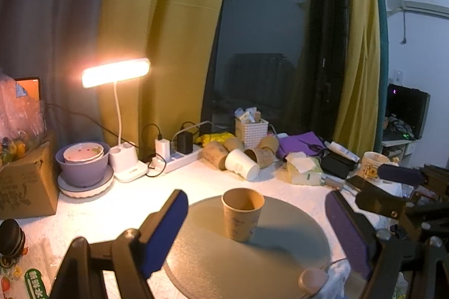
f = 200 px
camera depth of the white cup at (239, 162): 55 cm
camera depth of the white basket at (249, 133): 71 cm
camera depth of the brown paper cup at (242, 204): 37 cm
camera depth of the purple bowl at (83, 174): 34 cm
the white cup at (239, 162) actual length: 10 cm
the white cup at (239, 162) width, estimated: 6 cm
